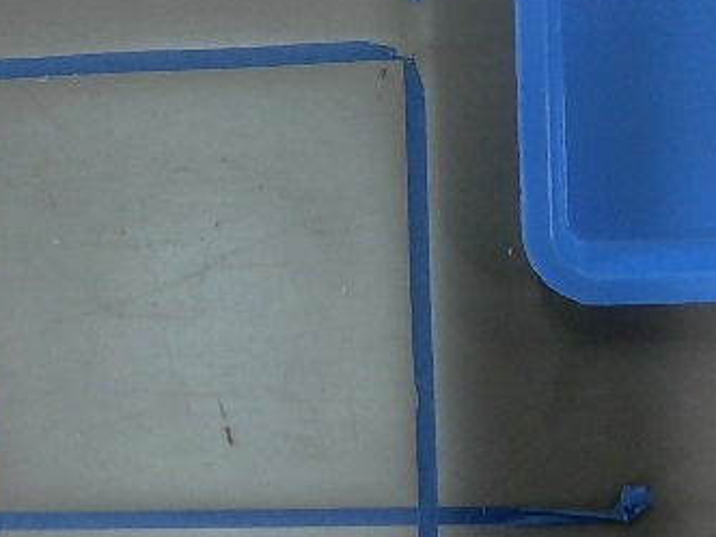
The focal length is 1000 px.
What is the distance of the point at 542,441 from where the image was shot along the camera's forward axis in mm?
520

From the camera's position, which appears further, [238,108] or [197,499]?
[197,499]

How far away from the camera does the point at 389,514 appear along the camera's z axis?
53.1 centimetres

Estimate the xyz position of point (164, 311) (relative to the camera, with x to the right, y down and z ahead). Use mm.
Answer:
(-99, 22, 515)

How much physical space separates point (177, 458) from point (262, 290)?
10.1 cm

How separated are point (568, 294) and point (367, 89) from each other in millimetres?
137

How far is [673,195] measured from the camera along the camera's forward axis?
49.1cm

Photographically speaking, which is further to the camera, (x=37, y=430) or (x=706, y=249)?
(x=37, y=430)

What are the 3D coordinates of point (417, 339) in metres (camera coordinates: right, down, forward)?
(0.030, 0.036, 0.512)

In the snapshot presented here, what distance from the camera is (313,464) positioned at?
528mm

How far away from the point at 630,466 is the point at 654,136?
0.550 ft

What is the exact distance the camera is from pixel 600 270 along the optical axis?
1.572 feet

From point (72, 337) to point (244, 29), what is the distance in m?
0.183

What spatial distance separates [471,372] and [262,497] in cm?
12.8

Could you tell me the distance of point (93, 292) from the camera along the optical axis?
514 mm

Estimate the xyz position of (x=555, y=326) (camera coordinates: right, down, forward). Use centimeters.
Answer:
(9.9, 2.9, 50.7)

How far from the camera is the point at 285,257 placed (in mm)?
506

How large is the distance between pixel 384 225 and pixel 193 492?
0.175m

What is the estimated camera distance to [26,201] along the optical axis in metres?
0.506

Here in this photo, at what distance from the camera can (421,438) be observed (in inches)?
20.56

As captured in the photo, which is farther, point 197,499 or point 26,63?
point 197,499
